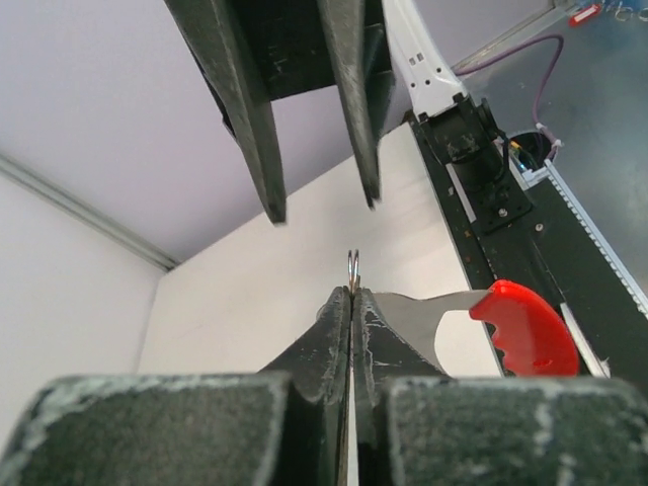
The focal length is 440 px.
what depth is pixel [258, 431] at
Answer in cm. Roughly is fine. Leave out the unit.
3
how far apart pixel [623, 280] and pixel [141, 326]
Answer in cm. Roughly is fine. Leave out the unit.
93
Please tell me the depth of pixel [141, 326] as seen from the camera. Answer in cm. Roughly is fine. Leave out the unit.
100
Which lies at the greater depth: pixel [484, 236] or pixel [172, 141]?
pixel [172, 141]
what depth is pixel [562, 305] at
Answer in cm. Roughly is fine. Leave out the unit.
45
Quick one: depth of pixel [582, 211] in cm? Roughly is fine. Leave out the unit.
50
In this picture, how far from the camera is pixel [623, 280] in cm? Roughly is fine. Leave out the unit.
43
